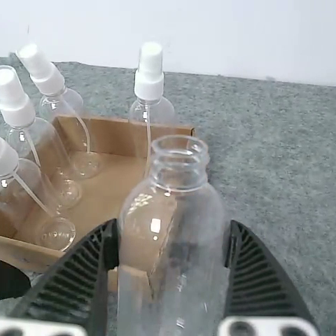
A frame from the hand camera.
### How far off is the cardboard box @ (115,132) from the surface at (326,74)? Reply in plain English.
Approximately 13.1 inches.

### Which one is more distant from the lens: the surface at (326,74) or the cardboard box @ (115,132)? Reply in plain English.
The surface at (326,74) is the more distant one.

### Which is farther from the spot the photo was taken from, the surface at (277,236) or the surface at (299,115)? Reply in plain English.
That's the surface at (299,115).

### Please tell me the depth of the surface at (87,91) as seen from the camera. Reply in plain English.
The surface at (87,91) sits about 20.2 inches away.

### camera to the surface at (259,182) distance pls
Reply in plain English.
The surface at (259,182) sits about 13.5 inches away.

### What's the camera's distance to the surface at (123,190)? Reply in plain English.
I'd say 13.2 inches.

